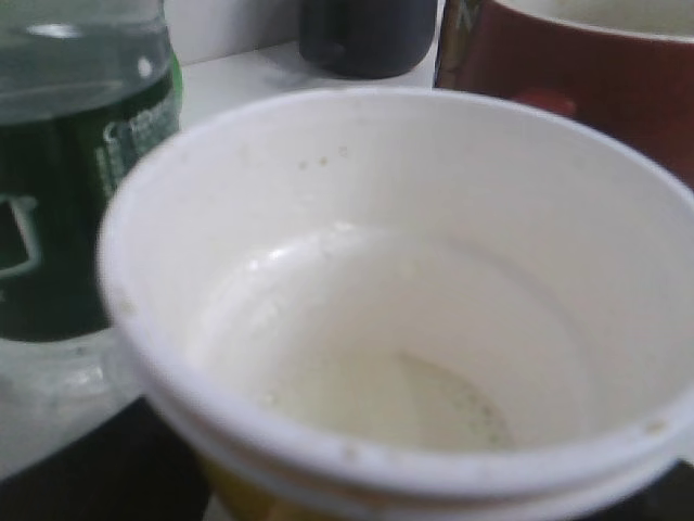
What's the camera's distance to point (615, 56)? 13.3 cm
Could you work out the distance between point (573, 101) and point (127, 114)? 10.9 cm
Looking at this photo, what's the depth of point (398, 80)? 34.1 cm
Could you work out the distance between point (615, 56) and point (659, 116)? 2.0 cm
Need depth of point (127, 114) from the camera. 10.2 cm
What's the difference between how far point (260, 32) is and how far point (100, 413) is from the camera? 24.9 cm
